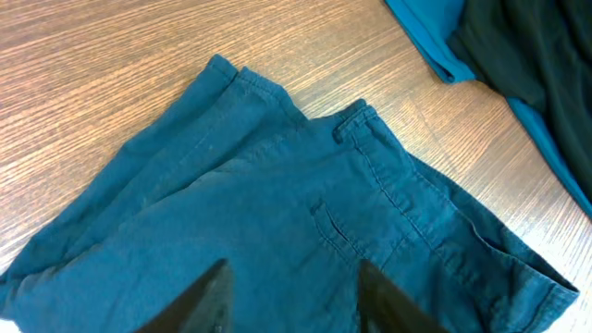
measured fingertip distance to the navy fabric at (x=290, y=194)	11.8cm
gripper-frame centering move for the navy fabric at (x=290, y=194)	left: 0.3cm, down: 3.9cm
